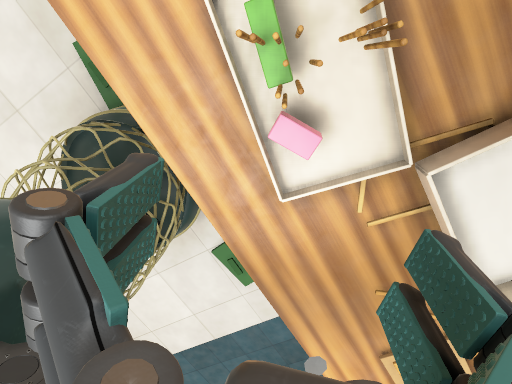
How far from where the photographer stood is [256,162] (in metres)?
0.44

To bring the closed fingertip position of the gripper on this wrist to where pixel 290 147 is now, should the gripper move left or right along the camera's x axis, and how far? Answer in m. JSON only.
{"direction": "right", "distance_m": 0.032}

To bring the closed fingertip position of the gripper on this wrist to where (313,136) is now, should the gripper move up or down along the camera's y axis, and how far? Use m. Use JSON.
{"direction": "up", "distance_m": 0.090}

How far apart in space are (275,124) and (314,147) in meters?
0.06

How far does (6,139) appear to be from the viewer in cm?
129.5

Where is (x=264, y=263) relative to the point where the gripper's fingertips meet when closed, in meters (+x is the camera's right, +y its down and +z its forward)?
(0.004, 0.104, 0.387)

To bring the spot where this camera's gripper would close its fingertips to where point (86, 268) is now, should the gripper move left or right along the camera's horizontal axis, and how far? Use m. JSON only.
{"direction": "left", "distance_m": 0.046}

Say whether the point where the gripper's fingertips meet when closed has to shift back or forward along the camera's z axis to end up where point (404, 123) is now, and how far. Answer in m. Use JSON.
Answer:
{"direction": "forward", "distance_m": 0.231}

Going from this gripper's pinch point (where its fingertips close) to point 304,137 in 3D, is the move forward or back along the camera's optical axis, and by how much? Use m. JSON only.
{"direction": "forward", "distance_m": 0.226}

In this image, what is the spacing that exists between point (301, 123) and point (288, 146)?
3.3 centimetres

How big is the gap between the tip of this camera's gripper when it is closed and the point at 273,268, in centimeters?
40.6

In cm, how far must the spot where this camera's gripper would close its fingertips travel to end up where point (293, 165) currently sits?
30.4

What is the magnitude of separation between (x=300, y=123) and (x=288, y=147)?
33mm

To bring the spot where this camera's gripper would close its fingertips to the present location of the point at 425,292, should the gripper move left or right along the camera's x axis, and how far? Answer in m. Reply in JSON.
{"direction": "right", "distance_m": 0.055}

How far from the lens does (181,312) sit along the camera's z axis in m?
1.63

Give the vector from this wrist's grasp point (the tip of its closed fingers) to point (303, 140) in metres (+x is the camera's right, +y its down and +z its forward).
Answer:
(0.048, -0.086, 0.228)

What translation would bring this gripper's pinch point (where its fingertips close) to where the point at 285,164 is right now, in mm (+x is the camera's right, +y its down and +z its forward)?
(32, -63, 296)

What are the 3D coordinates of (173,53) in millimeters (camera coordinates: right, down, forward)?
(-110, -185, 392)

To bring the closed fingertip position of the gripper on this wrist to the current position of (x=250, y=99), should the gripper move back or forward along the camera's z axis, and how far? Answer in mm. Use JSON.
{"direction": "forward", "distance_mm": 264}

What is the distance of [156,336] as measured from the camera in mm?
1736
